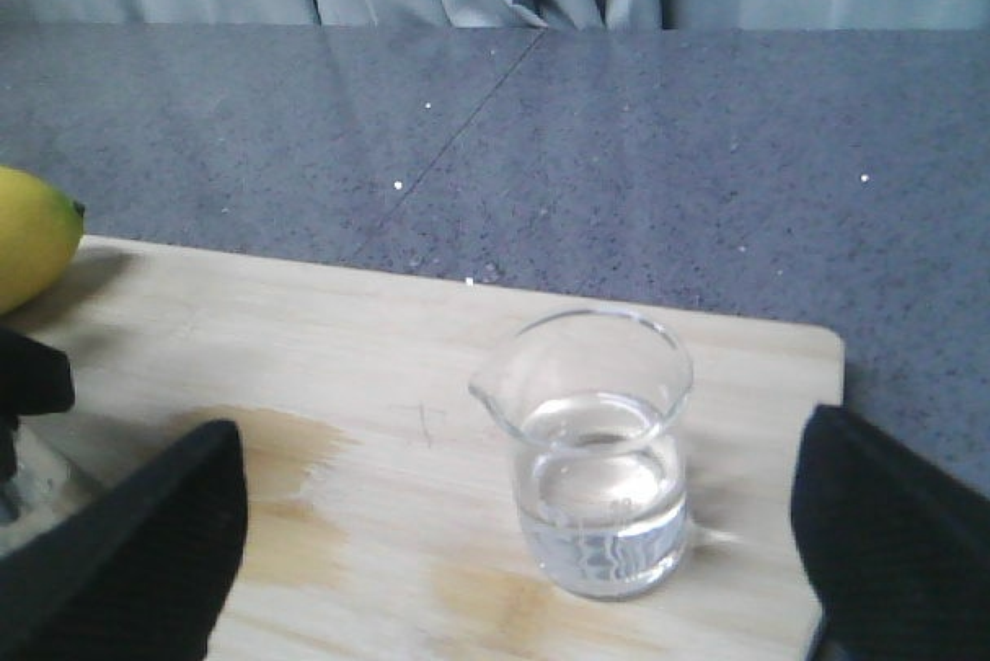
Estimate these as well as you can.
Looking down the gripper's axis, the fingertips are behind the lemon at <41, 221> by 0.211 metres.
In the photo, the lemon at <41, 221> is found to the left of the gripper.
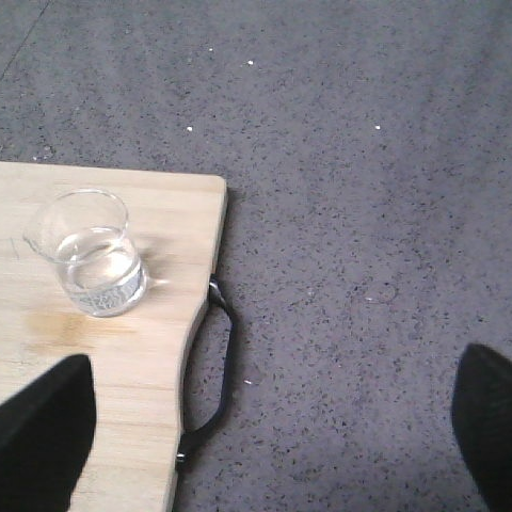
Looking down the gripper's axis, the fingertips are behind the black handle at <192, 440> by 0.120 metres.
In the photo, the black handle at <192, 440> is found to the left of the gripper.
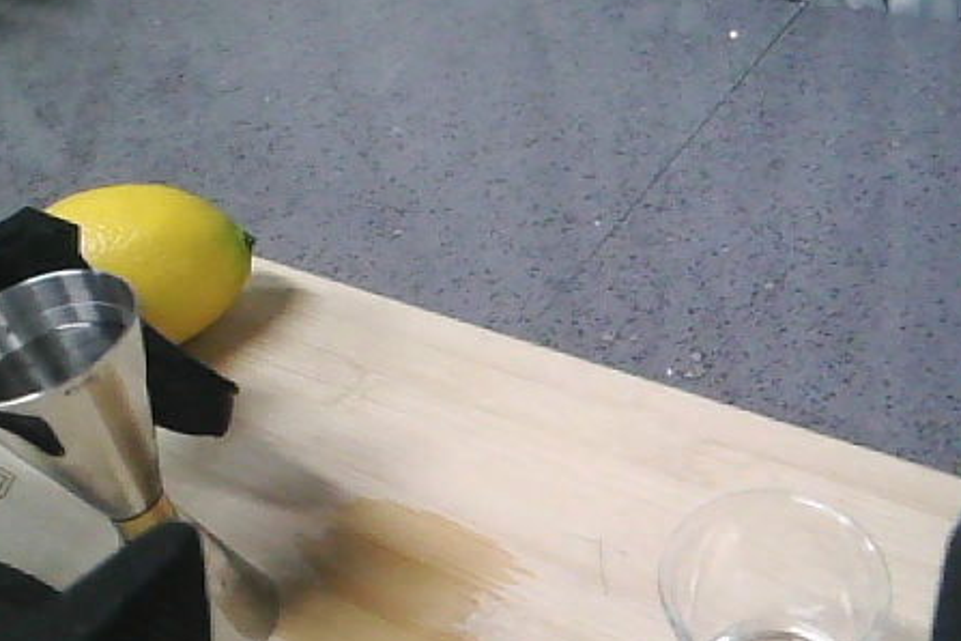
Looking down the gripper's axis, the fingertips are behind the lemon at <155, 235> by 0.264 metres.
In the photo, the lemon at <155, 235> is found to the left of the gripper.
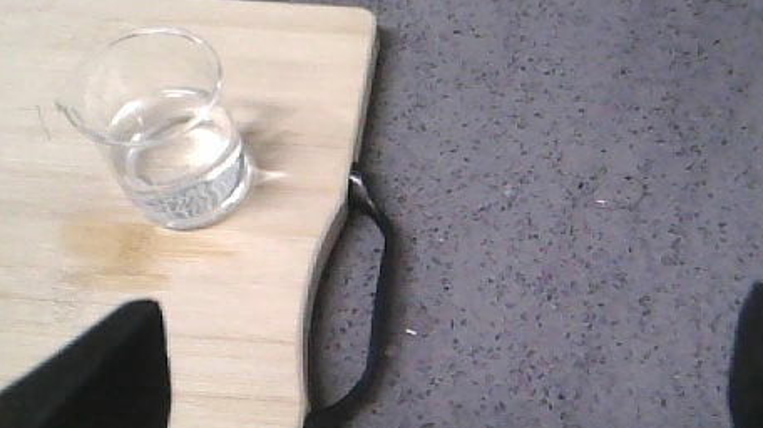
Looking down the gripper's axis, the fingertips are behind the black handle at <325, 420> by 0.122 metres.
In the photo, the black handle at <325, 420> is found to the left of the gripper.
